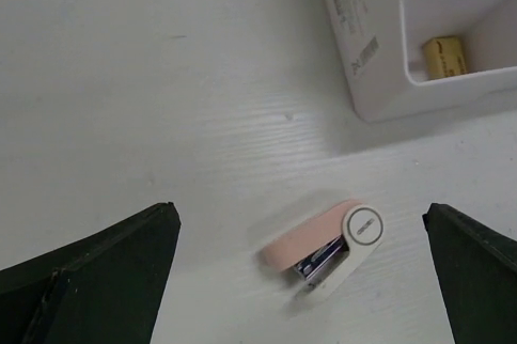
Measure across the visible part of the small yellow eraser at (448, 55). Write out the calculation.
Real size ≈ 2.6 cm
Opposite edges: (426, 60), (463, 53)
Size in the image = √((463 - 426)² + (60 - 53)²) = 38 px
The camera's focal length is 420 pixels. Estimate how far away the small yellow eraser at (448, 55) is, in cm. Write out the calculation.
Distance from the camera = focal length × real size / size in the image = 420 × 2.6 / 38 = 28.7 cm
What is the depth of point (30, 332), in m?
0.075
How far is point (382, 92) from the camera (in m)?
0.229
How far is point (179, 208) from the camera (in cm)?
23.5
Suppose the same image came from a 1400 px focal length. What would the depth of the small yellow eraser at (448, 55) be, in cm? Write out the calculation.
Distance from the camera = focal length × real size / size in the image = 1400 × 2.6 / 38 = 95.8 cm
